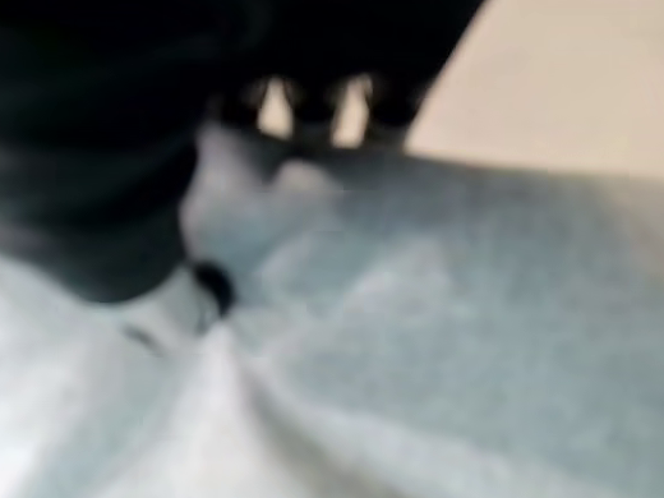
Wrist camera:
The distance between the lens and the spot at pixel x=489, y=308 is 4 in.
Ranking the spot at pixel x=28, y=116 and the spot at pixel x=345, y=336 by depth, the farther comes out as the spot at pixel x=345, y=336.
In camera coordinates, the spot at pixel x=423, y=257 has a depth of 5 in.
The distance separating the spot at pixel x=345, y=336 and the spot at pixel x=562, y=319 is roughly 2 in.
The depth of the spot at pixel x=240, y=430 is 4 in.
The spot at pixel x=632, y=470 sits 4 in from the camera.
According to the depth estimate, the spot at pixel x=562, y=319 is 4 in from the camera.
